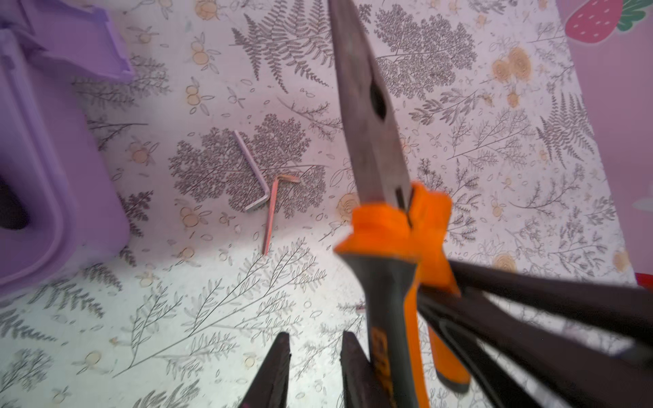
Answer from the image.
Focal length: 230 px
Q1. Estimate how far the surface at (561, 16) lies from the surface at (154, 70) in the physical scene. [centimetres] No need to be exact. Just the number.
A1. 56

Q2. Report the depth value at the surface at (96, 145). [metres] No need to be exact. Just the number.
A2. 0.17

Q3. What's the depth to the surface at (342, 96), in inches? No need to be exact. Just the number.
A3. 3

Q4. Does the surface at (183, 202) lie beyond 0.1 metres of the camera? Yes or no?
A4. yes

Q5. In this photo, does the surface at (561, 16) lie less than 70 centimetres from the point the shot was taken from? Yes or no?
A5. yes

